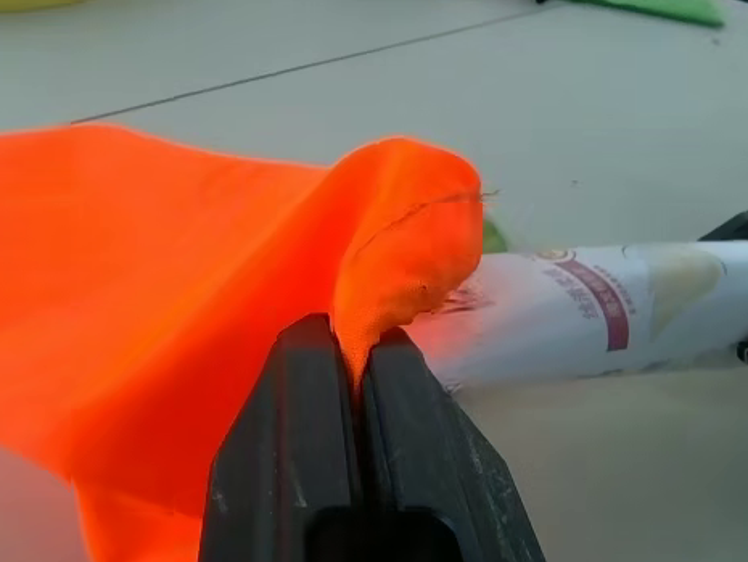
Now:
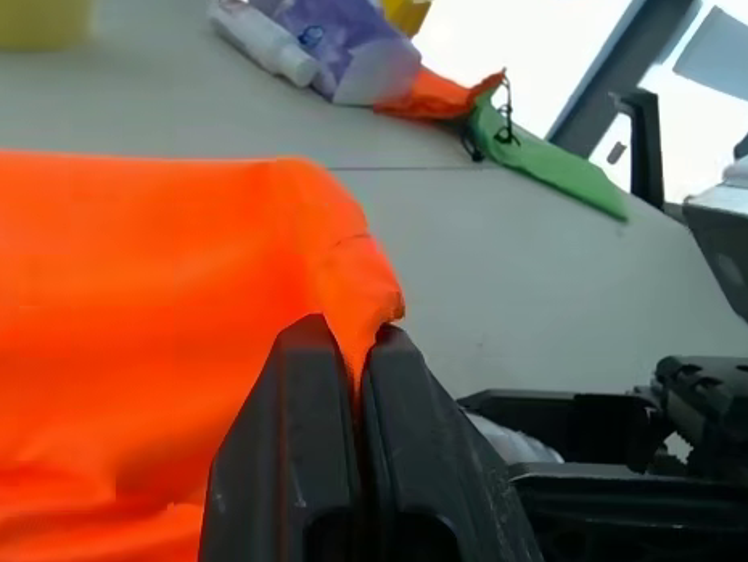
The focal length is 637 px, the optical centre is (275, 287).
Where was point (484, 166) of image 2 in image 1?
[551, 6]
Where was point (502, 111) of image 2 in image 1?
out of view
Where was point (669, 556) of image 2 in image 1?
out of view
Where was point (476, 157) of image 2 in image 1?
out of view
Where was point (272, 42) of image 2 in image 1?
out of view
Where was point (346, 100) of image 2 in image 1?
out of view
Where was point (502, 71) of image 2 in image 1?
out of view
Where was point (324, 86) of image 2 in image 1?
out of view
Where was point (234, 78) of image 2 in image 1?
out of view
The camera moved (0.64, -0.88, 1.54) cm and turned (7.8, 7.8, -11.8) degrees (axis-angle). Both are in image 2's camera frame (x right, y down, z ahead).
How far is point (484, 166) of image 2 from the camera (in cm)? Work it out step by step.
In image 1: (551, 6)
Lens distortion: small
Corrected for the turn = (551, 6) rotated by (-7.8, -7.8, 11.8) degrees = (482, 162)
Shift in y = 162 - 166 = -4 px, too small to triangulate
Estimated depth ~ 56.5 cm
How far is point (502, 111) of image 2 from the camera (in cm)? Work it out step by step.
In image 1: out of view, so can't triangulate
Estimated depth ~ 60.7 cm
